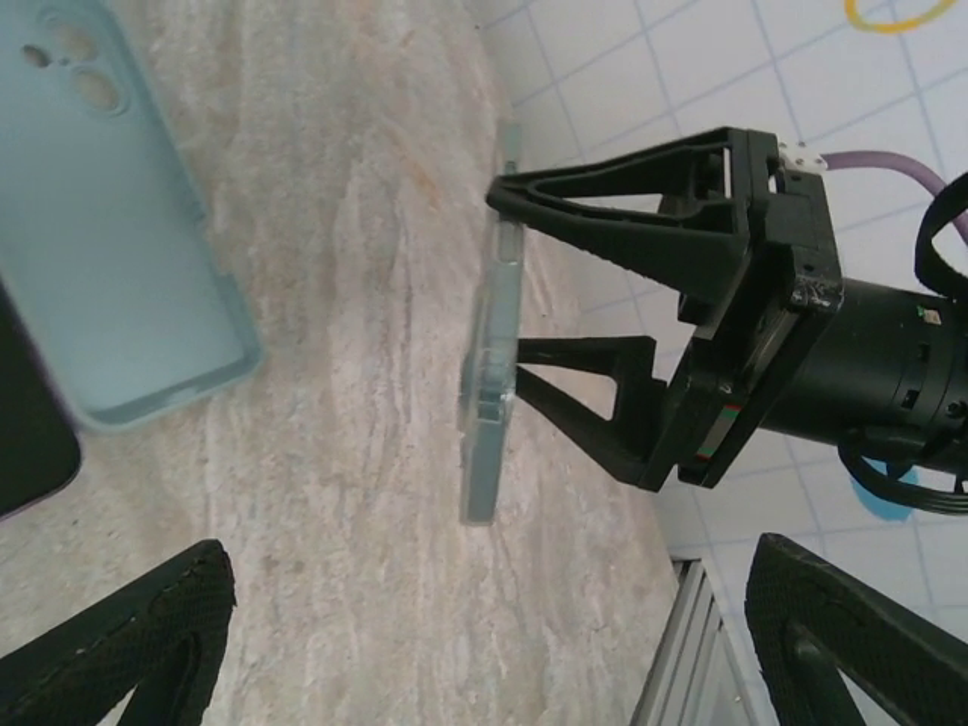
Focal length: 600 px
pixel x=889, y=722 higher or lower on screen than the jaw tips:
lower
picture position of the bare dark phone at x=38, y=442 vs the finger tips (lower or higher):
higher
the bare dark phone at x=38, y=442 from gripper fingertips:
146 millimeters
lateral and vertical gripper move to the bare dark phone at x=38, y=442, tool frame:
128 millimeters to the left, 23 millimeters down
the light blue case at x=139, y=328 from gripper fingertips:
170 millimeters
